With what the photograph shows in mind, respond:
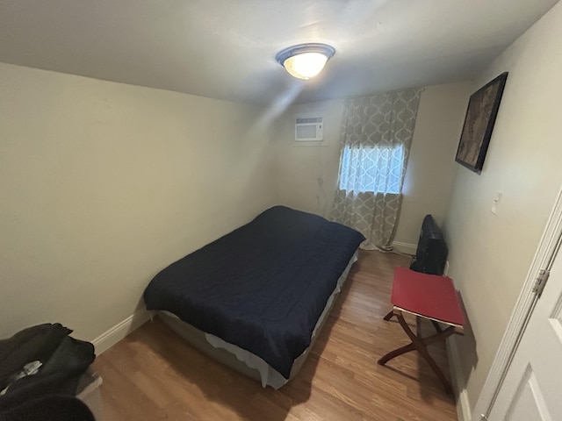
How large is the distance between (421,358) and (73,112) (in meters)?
2.88

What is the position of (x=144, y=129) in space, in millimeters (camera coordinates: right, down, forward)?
(-1079, -642, 1783)

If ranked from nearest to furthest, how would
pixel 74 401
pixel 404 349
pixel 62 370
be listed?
pixel 74 401
pixel 62 370
pixel 404 349

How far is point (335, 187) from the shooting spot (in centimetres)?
337

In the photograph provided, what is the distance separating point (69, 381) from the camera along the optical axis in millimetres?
1008

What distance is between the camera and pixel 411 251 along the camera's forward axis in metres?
3.10

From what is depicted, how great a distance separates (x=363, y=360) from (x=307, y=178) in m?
2.49

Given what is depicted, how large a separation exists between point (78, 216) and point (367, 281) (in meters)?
2.66

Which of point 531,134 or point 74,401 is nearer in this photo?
point 74,401

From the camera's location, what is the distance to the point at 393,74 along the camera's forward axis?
1.99 m

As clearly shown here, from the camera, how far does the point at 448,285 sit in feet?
5.39

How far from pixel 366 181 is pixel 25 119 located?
3.16m

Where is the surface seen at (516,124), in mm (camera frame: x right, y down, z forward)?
(1282, -470, 1228)

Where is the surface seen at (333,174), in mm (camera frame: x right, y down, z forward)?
(776, -528, 3354)

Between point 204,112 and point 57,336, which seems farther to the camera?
point 204,112

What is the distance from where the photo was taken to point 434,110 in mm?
2592

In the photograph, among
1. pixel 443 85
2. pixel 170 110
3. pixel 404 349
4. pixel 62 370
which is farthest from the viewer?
pixel 443 85

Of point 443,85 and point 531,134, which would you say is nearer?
point 531,134

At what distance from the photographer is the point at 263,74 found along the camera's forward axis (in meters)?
1.82

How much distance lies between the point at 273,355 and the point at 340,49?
189 cm

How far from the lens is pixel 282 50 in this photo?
136 cm

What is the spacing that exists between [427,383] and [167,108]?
284 cm

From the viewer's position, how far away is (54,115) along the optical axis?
4.29 feet
